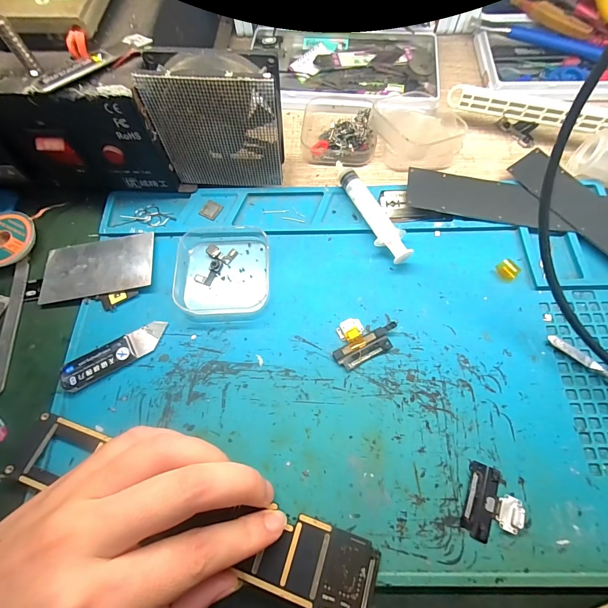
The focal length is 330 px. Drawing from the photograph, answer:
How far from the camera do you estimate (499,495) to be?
175mm

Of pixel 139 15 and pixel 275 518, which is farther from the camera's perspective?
pixel 139 15

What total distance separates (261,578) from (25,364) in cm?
19.3

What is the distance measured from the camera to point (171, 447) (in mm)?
149

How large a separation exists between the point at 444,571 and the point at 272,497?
0.09m

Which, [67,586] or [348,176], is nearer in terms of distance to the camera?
[67,586]

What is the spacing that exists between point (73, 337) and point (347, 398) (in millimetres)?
181

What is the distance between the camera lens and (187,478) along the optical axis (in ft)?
0.46

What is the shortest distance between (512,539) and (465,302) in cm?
13.1

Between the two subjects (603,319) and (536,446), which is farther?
(603,319)

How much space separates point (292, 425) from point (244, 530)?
5.6 centimetres

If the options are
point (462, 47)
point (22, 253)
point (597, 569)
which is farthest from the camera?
point (462, 47)

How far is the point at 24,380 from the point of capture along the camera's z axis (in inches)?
8.15

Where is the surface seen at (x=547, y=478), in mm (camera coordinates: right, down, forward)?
(133, 95, 177)

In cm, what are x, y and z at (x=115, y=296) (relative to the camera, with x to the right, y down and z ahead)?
(-12.8, -0.5, 22.1)

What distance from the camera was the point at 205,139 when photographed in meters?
0.22

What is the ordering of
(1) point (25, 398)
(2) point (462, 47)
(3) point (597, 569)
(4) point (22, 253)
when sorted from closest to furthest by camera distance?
(3) point (597, 569) < (1) point (25, 398) < (4) point (22, 253) < (2) point (462, 47)

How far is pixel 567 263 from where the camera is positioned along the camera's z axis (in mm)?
226

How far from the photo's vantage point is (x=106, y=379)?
0.20m

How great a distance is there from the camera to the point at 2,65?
0.19m

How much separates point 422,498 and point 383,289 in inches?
4.91

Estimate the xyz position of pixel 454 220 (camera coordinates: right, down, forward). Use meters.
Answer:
(0.110, -0.061, 0.238)

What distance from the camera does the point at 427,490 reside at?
17.7 centimetres
